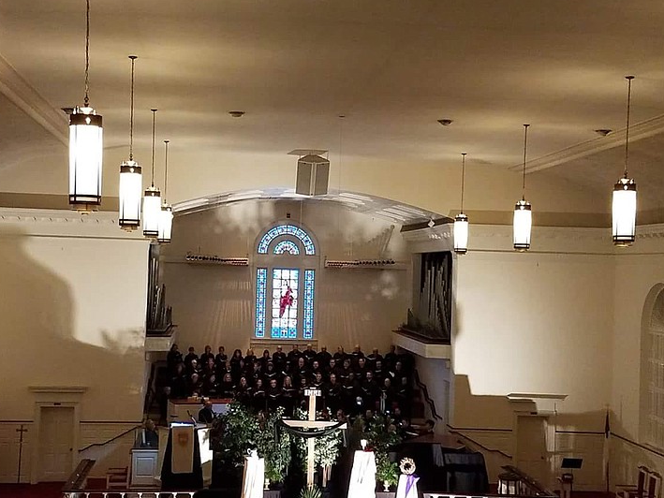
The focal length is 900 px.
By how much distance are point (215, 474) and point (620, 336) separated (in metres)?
9.63

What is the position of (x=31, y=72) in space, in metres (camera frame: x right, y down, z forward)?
(-3.62, -2.13, 10.83)

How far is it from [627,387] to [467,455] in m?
4.48

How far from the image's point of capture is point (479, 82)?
10.8 meters

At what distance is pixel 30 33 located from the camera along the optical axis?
29.0 ft

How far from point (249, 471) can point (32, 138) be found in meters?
6.62

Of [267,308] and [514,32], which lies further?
[267,308]

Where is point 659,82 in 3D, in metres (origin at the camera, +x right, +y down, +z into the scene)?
(3.69, -1.87, 10.23)

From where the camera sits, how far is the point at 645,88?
34.6 ft

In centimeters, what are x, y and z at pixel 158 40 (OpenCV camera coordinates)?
(-177, -213, 919)

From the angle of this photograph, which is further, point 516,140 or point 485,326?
point 485,326

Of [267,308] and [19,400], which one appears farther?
[267,308]

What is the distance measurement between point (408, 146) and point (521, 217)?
12.9ft

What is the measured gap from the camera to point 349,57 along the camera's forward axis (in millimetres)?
9700

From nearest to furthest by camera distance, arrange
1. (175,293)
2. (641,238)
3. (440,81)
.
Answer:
(440,81), (641,238), (175,293)

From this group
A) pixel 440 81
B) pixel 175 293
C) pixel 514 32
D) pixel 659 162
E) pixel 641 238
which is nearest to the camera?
pixel 514 32

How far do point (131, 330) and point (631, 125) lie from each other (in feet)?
36.7

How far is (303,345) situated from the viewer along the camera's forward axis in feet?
88.4

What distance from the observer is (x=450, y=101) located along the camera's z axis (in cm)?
1211

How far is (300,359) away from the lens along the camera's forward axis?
82.1ft

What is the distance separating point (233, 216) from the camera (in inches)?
1045

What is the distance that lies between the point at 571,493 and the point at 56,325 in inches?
455

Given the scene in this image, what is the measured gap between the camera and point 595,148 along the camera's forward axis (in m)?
15.4
